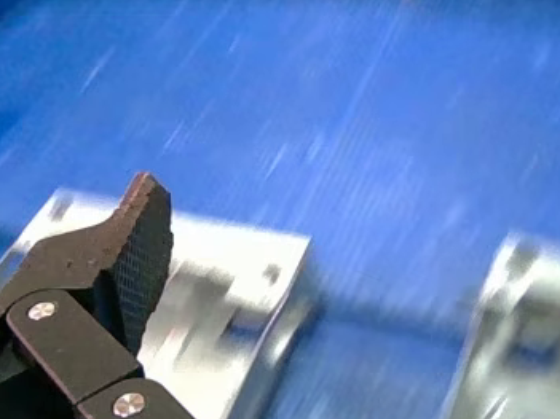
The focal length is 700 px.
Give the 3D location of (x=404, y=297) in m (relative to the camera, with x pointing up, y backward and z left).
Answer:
(-0.029, -0.236, -0.042)

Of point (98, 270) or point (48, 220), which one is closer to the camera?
point (98, 270)

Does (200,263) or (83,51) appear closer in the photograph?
(200,263)

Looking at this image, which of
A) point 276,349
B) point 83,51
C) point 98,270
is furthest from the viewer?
point 83,51

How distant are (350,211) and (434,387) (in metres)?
0.078

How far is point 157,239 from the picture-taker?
143 millimetres

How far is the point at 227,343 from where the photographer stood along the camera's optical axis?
233mm

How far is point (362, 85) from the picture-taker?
0.317m

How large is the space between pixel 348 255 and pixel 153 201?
12.1 centimetres

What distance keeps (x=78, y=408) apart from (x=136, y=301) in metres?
0.045

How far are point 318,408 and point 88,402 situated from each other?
139 mm

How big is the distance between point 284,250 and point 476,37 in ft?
0.560

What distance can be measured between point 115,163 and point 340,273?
116 mm

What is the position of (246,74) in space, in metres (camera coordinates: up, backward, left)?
(0.065, -0.334, 0.016)

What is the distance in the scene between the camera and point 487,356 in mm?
213

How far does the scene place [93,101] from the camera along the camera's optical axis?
1.103 feet

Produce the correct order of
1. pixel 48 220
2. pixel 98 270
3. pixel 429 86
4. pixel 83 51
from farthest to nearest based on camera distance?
pixel 83 51 > pixel 429 86 > pixel 48 220 > pixel 98 270

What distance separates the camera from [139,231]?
0.436 ft

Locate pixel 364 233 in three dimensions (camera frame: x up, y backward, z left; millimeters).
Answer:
(-9, -258, -32)

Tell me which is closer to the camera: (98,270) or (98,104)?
(98,270)

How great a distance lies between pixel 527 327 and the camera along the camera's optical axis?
8.43 inches

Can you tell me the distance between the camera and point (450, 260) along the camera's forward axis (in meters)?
0.243

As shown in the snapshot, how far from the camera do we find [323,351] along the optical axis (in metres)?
0.228
